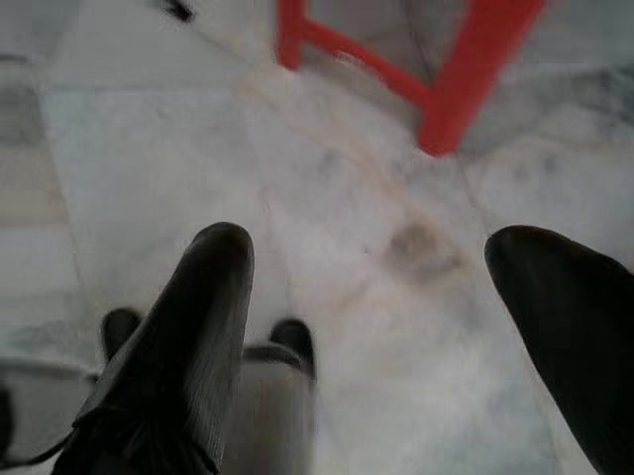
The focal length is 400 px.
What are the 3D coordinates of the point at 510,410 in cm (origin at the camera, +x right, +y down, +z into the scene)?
(28.2, 26.0, 59.4)

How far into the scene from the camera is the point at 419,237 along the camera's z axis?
62.1 cm

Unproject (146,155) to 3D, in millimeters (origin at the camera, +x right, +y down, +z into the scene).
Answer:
(-281, -127, 650)

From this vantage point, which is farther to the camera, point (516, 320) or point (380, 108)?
point (380, 108)

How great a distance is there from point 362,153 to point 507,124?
0.232m

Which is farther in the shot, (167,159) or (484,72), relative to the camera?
(167,159)

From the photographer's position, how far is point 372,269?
0.619 metres

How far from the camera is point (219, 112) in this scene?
2.139ft

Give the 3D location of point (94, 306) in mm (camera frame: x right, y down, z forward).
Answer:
(-353, 113, 627)

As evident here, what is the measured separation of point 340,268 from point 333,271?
0.038 ft

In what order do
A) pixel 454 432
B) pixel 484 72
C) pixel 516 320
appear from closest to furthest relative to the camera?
pixel 516 320
pixel 484 72
pixel 454 432

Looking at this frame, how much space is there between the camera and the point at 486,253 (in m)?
0.105

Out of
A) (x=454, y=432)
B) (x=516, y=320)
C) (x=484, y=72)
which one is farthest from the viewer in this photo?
(x=454, y=432)

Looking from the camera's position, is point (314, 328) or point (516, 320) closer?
point (516, 320)

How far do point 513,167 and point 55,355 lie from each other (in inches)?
30.25

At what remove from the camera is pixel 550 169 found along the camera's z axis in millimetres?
623

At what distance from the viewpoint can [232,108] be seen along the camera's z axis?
652mm

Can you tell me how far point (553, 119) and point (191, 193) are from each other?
1.906 feet

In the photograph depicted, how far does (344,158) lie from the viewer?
637 mm

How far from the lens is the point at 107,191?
64.6 cm

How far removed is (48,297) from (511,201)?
2.433ft

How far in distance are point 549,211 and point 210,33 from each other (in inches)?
24.20

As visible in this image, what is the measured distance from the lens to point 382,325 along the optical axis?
610 millimetres
